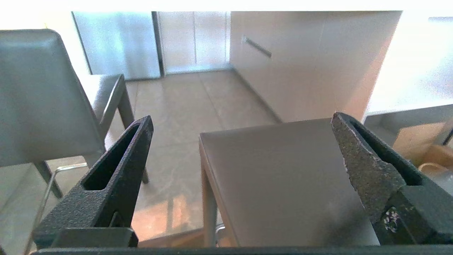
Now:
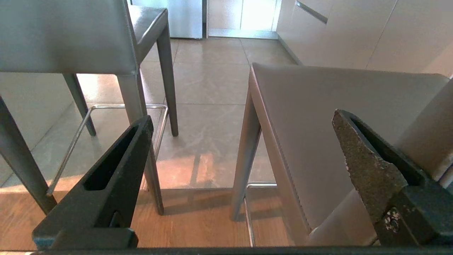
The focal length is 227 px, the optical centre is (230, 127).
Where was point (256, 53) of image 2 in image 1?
[214, 85]
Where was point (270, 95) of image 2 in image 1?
[221, 159]
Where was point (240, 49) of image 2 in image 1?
[198, 83]
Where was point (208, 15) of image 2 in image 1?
[163, 55]
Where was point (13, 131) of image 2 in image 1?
out of view
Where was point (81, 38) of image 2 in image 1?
[47, 133]
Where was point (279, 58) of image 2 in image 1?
[235, 87]
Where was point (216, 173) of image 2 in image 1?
[190, 214]
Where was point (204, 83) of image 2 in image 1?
[167, 123]
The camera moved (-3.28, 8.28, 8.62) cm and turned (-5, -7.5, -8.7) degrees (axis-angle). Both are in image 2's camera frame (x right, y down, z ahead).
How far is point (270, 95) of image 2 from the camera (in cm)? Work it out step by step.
Match in image 1: (221, 159)
Lens distortion: small
Without the rotation = (221, 159) rotated by (5, 7.5, 8.7) degrees = (247, 140)
Shift in y = 140 - 95 = 45 px
Pixels from centre = 140 - 127 = 13 px
Depth = (focal length * move down - pixels from centre * move ahead) / shift = (227 * 8.28 - 13 * 8.62) / 45 = (1879.56 - 112.06) / 45 = 1767.5 / 45 = 39.3 cm
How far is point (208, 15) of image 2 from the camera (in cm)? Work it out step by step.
Match in image 1: (163, 55)
Lens distortion: small
Without the rotation = (163, 55) rotated by (5, 7.5, 8.7) degrees = (206, 28)
Shift in y = 28 - 15 = 13 px
Pixels from centre = 28 - 127 = -99 px
Depth = (focal length * move down - pixels from centre * move ahead) / shift = (227 * 8.28 - (-99) * 8.62) / 13 = (1879.56 - (-853.38)) / 13 = 2732.94 / 13 = 210.2 cm
